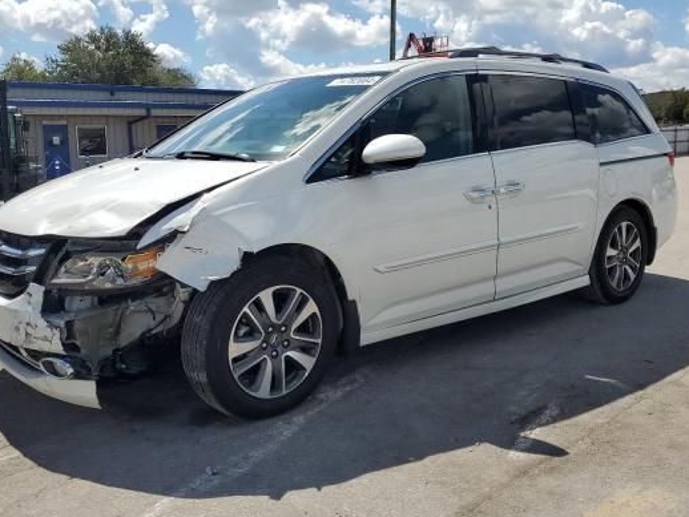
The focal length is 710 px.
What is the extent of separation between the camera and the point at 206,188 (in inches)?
134

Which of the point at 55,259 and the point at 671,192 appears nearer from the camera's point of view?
the point at 55,259

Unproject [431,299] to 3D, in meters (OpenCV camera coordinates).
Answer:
(0.51, 0.24, 4.20)

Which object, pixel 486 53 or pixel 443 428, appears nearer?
pixel 443 428

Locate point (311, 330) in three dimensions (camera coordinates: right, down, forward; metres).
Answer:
(-0.17, 0.37, 3.70)

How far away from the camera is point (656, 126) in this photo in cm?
595

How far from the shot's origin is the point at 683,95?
193 ft

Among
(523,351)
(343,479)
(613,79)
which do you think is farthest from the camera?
(613,79)

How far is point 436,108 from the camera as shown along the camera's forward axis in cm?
429

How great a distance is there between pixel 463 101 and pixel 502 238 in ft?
2.91

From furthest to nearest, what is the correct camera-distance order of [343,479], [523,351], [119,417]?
[523,351], [119,417], [343,479]

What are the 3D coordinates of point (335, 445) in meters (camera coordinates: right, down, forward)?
(-0.04, 0.87, 3.30)

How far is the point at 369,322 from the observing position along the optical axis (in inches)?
155

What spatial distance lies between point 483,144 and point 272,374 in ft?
6.53

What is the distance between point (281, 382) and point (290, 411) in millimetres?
175

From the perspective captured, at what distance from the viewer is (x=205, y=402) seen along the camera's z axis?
349cm

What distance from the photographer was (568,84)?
5211 millimetres

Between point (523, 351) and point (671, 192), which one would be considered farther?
point (671, 192)

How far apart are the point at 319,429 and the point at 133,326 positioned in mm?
1026

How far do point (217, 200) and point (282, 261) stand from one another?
1.48 ft

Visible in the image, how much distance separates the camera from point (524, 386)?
4.04 m

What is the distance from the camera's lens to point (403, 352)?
461 centimetres

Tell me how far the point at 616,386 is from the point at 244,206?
2.32m
